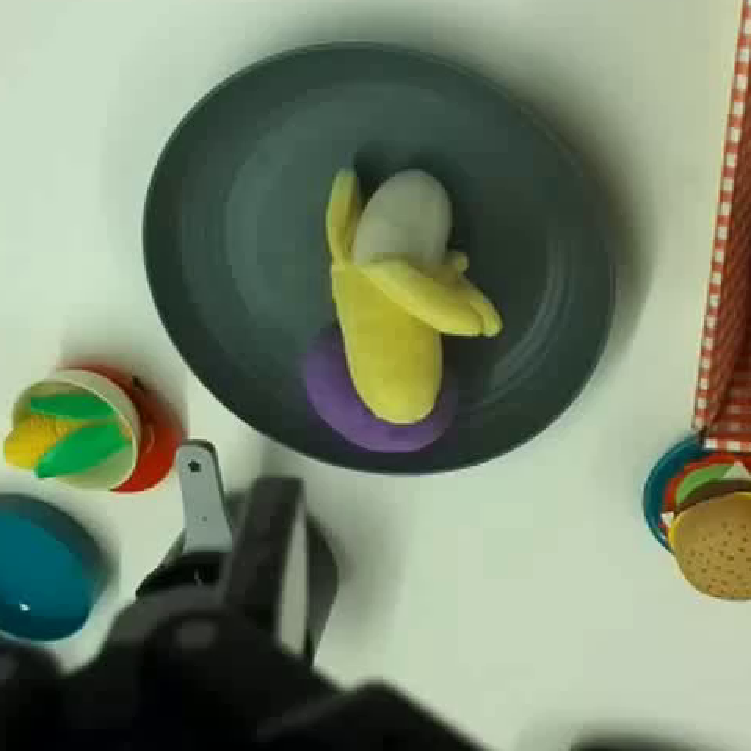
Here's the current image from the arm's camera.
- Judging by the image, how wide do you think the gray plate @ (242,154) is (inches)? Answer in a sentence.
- To fit around the gray plate @ (242,154), the fingers should spread 10.2 in.
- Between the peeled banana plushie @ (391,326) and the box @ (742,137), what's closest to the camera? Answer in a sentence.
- Of the peeled banana plushie @ (391,326) and the box @ (742,137), the lower depth value goes to the box.
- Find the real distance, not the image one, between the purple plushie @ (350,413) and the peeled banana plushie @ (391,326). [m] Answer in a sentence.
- A string stretched from the purple plushie @ (350,413) to the peeled banana plushie @ (391,326) would measure 0.071 m.
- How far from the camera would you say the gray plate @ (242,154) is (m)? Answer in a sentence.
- Relative to the camera, the gray plate @ (242,154) sits at a depth of 0.615 m.
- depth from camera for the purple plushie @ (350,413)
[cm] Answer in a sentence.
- The camera sees the purple plushie @ (350,413) at a depth of 61.2 cm.
